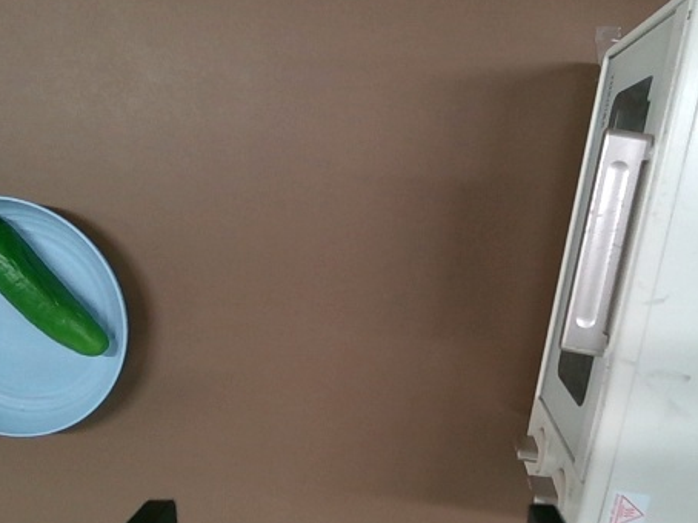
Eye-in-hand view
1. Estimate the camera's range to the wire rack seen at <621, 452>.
No wire rack visible
2. Point to the handle, then give the depth in centimeters.
<601, 254>, 34.3 cm
3. From where this photo was taken, how far away is the spot at <680, 496>?
33.6 cm
